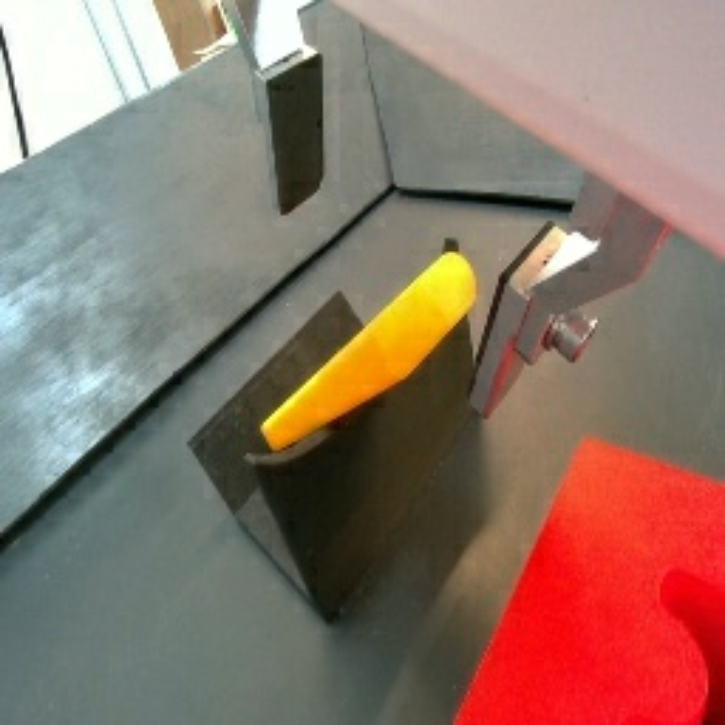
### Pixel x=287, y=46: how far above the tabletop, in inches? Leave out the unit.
6.1

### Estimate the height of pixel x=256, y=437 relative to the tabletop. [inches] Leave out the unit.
0.8

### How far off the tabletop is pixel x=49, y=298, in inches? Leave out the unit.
3.1

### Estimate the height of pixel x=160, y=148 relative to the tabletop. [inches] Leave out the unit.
4.5

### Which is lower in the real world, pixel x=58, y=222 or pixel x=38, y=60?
pixel x=58, y=222

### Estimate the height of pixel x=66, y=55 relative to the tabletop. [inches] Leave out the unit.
7.6

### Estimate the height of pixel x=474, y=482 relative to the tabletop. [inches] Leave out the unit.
0.0

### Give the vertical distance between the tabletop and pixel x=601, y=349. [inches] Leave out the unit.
0.0

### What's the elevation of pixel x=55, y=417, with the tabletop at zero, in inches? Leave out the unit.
1.3

